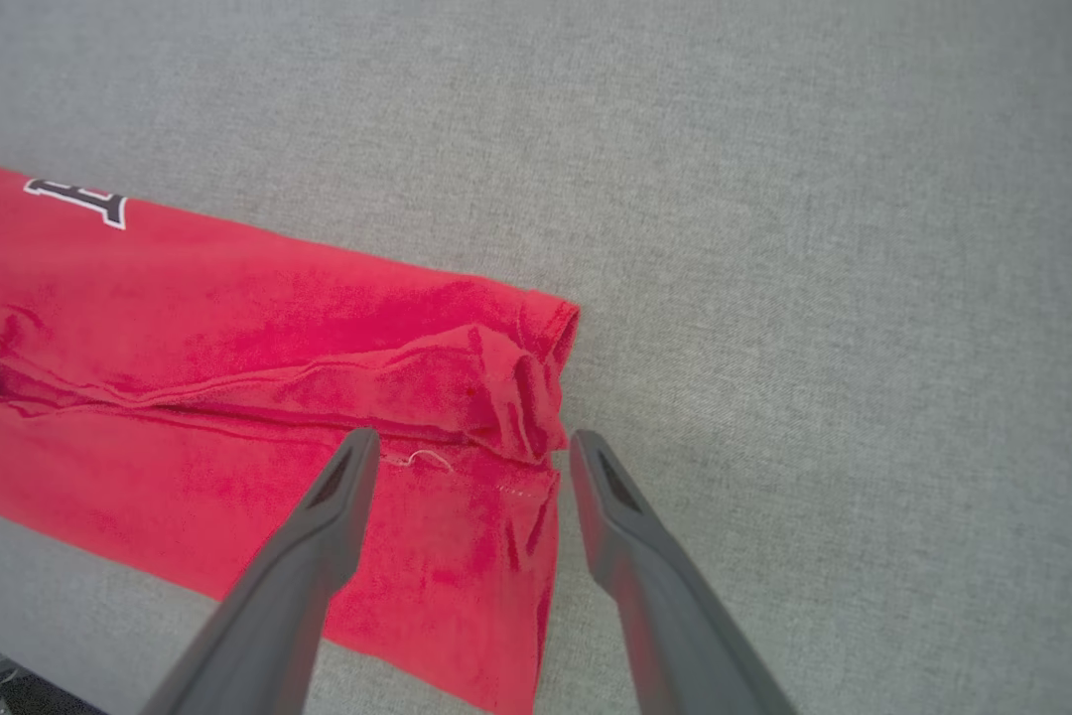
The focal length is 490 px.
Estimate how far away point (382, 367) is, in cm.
17.2
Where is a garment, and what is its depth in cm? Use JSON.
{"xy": [183, 344], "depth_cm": 20.8}
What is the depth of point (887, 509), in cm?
16.1
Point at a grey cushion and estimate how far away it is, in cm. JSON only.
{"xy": [791, 177], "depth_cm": 19.4}
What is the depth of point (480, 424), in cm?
16.5
